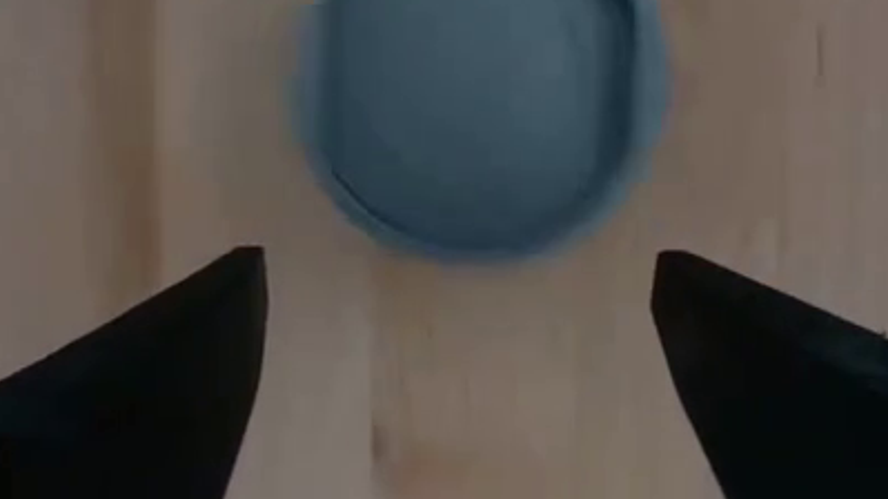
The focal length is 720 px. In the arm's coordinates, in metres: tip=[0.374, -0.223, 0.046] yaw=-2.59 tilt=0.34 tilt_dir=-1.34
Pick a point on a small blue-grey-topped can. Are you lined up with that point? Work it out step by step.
Small blue-grey-topped can: pixel (484, 79)
Spot straight below the gripper: (453, 266)
Gap right in the picture ~ 0.006 m
Gap up in the picture ~ 0.034 m
Picture right, in the arm's axes = (cos(yaw), sin(yaw)) = (cos(-2.59), sin(-2.59)) = (-0.852, -0.524)
Picture up, in the arm's axes = (-sin(yaw), cos(yaw)) = (0.524, -0.852)
Move = gap right * picture right + gap up * picture up = 0.006 * (-0.852, -0.524) + 0.034 * (0.524, -0.852) = (0.013, -0.032) m
Target = tip + move = (0.374, -0.223) + (0.013, -0.032) = (0.387, -0.255) m
Distance to move = sqrt(0.013**2 + (-0.032)**2) = 0.035 m
Lined up (within 0.02 m)? 0.035 >= 0.02, so no
